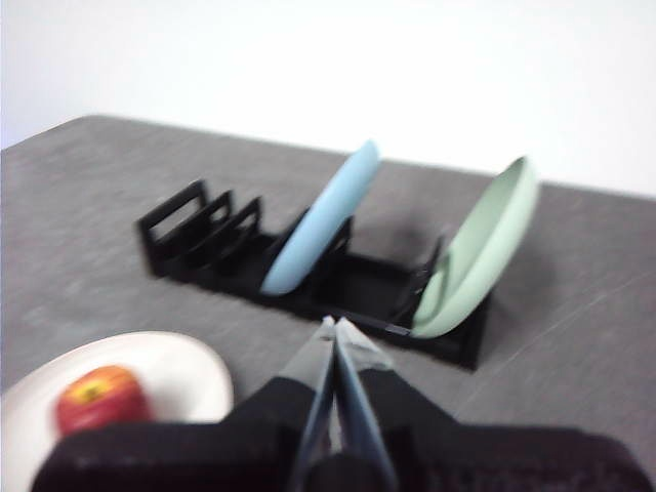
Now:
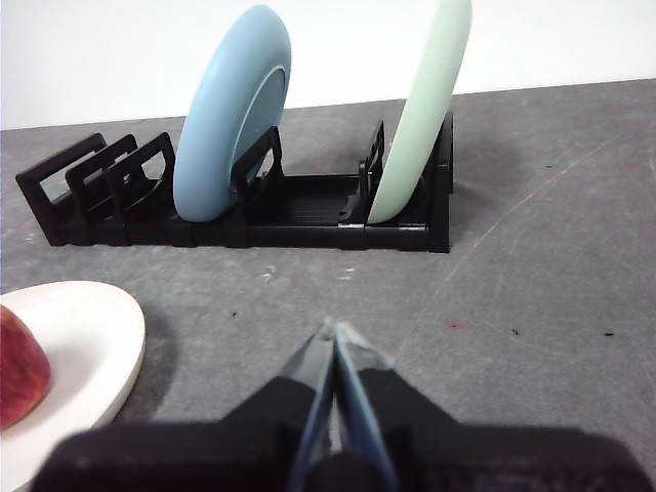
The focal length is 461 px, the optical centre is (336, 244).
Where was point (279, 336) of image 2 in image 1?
hidden
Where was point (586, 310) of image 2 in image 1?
hidden
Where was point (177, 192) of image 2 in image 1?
[268, 281]
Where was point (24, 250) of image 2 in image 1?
[127, 275]
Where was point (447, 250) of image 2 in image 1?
[473, 369]
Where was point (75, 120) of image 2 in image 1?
[166, 122]
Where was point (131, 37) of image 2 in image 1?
[231, 66]
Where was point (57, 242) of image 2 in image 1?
[157, 274]
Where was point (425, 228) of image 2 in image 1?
[459, 348]
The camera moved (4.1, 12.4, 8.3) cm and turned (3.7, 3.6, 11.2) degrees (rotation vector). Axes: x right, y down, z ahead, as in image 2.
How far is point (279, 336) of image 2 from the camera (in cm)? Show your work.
In image 1: hidden, so can't triangulate
Estimated depth ≈ 32.2 cm
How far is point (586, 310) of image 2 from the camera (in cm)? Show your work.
In image 1: hidden, so can't triangulate
Estimated depth ≈ 30.2 cm
